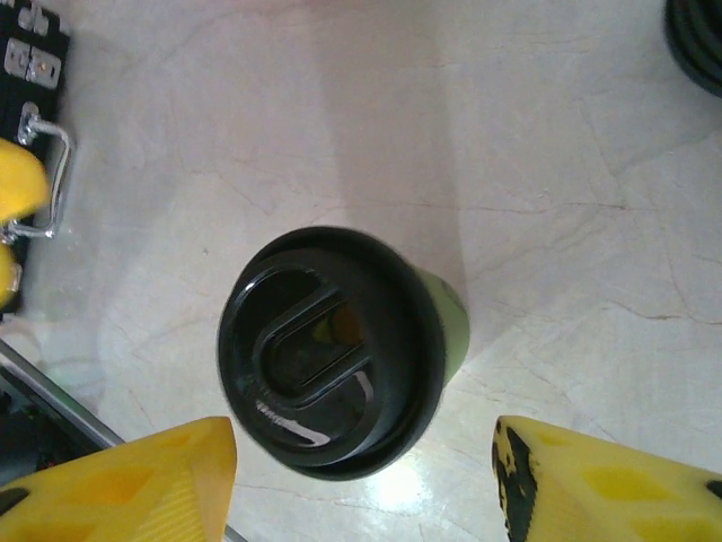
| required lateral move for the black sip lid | left |
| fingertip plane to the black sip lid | 2 inches |
